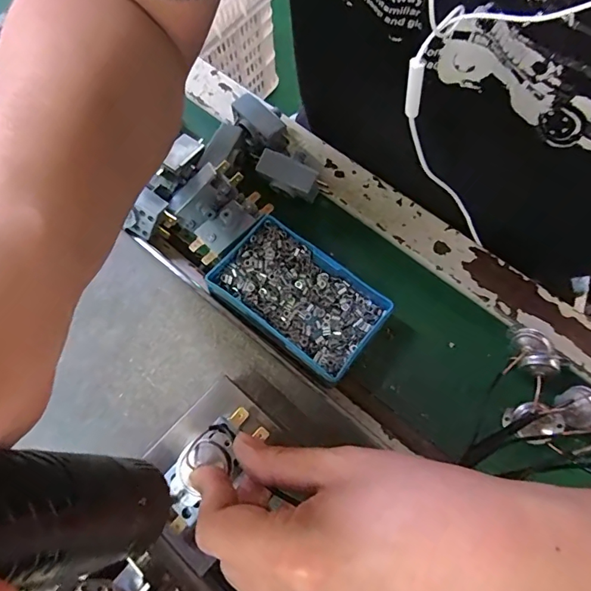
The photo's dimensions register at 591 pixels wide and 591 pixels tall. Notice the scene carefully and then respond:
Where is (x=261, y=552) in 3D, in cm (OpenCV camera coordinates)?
(-1.2, 9.2, 16.2)

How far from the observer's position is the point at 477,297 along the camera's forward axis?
326 millimetres

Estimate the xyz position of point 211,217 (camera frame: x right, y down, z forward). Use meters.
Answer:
(-0.062, -0.058, 0.331)

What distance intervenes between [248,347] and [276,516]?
134 mm

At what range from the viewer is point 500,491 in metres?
0.160

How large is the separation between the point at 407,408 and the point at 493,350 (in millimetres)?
73

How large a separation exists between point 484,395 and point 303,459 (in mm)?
164

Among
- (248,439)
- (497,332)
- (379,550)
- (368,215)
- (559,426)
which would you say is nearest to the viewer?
(379,550)

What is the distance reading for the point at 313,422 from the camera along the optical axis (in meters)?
0.279

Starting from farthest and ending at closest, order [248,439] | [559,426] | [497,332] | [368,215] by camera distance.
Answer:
[368,215] → [497,332] → [559,426] → [248,439]

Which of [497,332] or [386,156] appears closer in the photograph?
[497,332]

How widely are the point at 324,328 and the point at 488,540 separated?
0.603 feet

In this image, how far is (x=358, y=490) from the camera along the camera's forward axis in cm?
16.9

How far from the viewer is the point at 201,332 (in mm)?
296

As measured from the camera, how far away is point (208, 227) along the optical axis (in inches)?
13.02

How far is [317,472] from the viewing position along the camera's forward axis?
0.188 meters

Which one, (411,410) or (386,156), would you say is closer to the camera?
(411,410)

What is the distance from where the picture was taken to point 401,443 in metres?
0.295

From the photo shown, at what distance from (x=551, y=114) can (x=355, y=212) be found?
14.8 centimetres

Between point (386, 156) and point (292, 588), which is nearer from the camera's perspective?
point (292, 588)

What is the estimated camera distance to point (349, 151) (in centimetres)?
36.2

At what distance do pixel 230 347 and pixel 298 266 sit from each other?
8.1cm

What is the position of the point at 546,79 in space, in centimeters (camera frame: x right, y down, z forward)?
(12.3, -10.6, 22.1)
